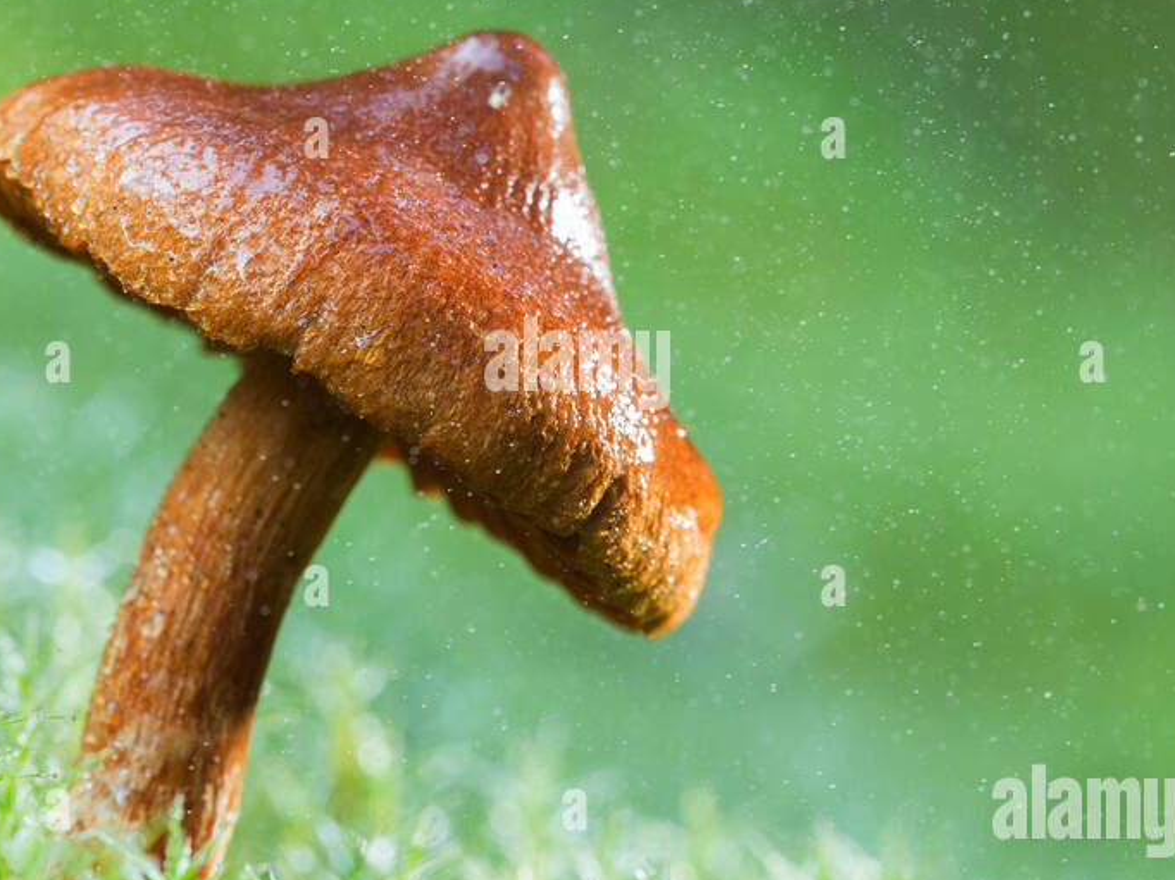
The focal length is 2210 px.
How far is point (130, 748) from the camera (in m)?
0.114
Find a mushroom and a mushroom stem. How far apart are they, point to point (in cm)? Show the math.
Mushroom: at (345, 364), depth ≈ 9.8 cm
Mushroom stem: at (216, 610), depth ≈ 11.5 cm
Gap in the image plane ≈ 1.5 cm
Depth gap = 11.5 − 9.8 = 1.7 cm
Distance = √(gap in the image plane² + depth gap²) = √(1.5² + 1.7²) = 2.3 cm
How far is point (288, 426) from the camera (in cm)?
11.3
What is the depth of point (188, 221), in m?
0.098
